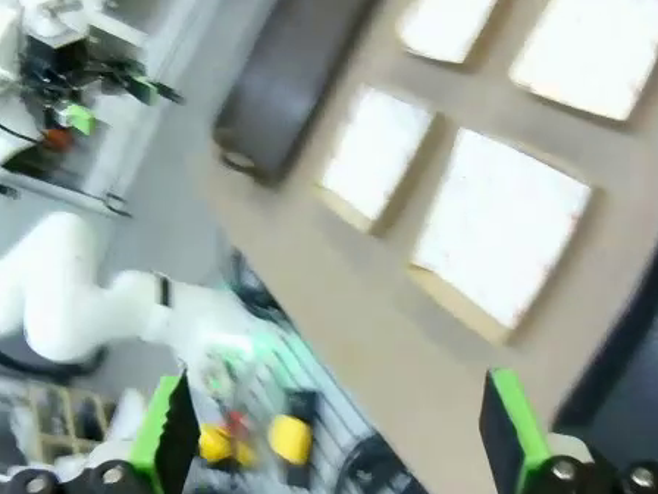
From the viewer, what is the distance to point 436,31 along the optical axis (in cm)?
56.8

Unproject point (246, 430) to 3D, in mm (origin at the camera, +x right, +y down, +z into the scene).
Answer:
(-143, 317, 878)

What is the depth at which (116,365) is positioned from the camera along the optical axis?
3513 mm

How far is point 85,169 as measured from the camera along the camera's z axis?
393.7cm

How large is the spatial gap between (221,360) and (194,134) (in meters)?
2.812

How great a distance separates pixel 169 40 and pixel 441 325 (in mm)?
4050

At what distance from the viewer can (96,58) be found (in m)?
0.561

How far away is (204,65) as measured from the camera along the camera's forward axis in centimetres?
367.9

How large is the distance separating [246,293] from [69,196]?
3.553 m

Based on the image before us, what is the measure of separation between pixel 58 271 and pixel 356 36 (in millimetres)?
546

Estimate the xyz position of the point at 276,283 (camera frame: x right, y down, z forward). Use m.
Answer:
(-0.067, 0.046, 0.683)

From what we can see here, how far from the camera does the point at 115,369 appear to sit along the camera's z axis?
3523mm

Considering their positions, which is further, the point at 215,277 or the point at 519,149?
the point at 215,277

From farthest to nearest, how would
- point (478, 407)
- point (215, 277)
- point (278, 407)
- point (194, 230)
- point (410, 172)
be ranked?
point (194, 230) → point (215, 277) → point (278, 407) → point (410, 172) → point (478, 407)

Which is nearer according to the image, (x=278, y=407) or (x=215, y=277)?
(x=278, y=407)

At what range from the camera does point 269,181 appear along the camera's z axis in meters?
0.750

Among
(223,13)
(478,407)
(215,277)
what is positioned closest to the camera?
(478,407)

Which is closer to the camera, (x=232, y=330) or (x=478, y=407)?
(x=478, y=407)

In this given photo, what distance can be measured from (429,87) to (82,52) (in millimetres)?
401

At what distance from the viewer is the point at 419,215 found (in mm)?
522

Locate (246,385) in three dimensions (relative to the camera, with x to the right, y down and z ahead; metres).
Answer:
(-0.145, 0.244, 0.907)

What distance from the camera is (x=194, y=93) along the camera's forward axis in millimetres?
3695

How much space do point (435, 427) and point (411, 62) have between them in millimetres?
400
